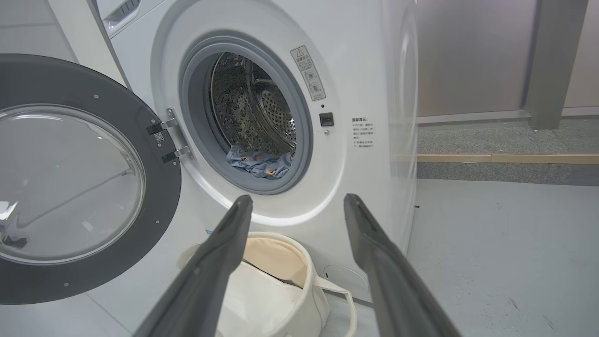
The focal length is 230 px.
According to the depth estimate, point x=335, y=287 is 42 centimetres from the camera.
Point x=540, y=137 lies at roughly 84 centimetres from the camera.
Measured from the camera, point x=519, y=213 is 70 centimetres away.
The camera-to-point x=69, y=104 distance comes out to 39 centimetres.
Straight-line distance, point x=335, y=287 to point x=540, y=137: 102 centimetres.
